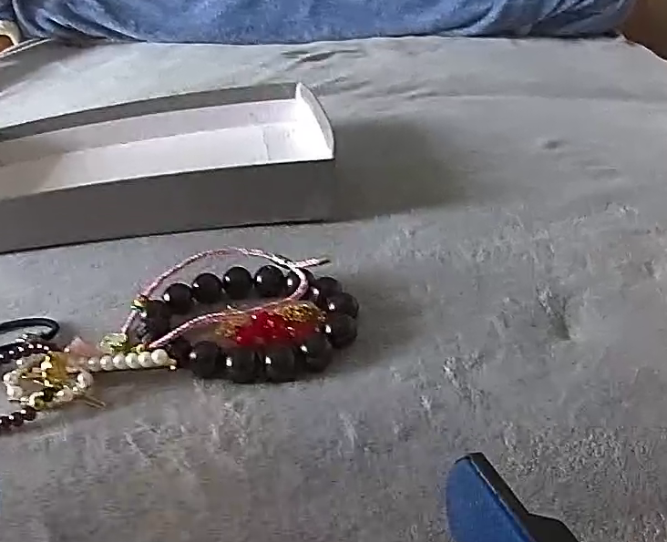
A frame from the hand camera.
Work out how far the empty grey tray at 123,209 is from the camera's viewpoint.
Answer: 300 millimeters
What's the camera's distance to point 247,64?
Answer: 720 millimeters
Point 60,455 or point 4,89, farther from camera?
Answer: point 4,89
Which of these two is further from the camera: point 116,2, point 628,458?
Answer: point 116,2
What is the direct line distance between point 60,455 and the empty grey tray at 123,209?
Answer: 164 millimeters
